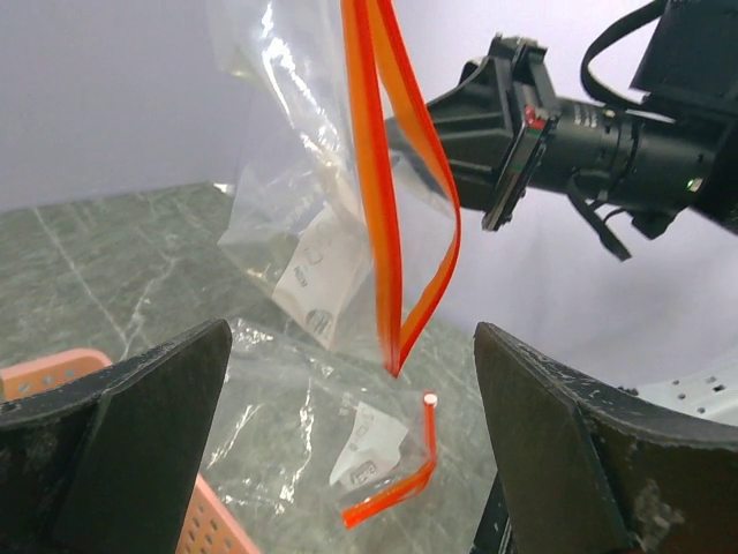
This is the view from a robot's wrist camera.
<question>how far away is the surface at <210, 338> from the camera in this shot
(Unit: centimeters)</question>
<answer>approx. 13.6 cm</answer>
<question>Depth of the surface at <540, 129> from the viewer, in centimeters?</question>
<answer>approx. 22.8 cm</answer>
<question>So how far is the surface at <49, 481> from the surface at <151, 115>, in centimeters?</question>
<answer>approx. 76.6 cm</answer>
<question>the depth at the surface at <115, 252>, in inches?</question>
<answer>approx. 24.0 in</answer>
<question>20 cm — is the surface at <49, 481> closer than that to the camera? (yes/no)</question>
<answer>yes</answer>
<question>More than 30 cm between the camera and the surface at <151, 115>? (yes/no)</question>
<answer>yes</answer>
